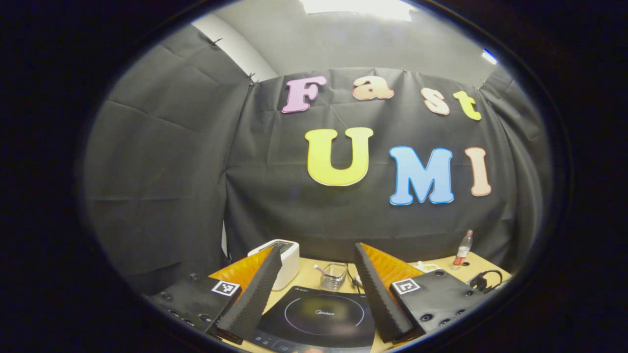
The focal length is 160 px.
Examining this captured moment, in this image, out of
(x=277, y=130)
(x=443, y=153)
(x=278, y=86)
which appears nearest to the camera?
(x=443, y=153)

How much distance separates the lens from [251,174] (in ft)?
2.929

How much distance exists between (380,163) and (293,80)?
1011mm

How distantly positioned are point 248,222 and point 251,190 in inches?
8.98

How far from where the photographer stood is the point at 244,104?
41.49 inches

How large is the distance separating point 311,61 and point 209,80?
2213 millimetres

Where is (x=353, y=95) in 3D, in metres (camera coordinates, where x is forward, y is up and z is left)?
(0.860, 0.611, -0.254)

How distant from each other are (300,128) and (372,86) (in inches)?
23.61

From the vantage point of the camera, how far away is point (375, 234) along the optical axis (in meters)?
0.698

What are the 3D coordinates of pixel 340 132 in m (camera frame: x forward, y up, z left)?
(0.829, 0.298, -0.148)

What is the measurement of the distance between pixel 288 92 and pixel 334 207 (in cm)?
96.9

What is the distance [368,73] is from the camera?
869mm

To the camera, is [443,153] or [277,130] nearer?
[443,153]

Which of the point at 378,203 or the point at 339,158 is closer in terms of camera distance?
the point at 378,203

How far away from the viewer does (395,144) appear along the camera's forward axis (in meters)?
0.737

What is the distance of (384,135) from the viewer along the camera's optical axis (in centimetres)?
76.1

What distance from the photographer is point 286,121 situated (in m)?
0.932

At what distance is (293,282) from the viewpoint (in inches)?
20.25

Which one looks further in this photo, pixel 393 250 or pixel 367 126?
pixel 367 126

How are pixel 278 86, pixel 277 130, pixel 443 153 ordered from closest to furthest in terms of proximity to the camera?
pixel 443 153 < pixel 277 130 < pixel 278 86

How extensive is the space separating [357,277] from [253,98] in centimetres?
150.3

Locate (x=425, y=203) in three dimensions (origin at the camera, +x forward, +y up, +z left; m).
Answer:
(0.644, -0.142, -0.566)

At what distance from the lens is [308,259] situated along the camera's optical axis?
0.754 m
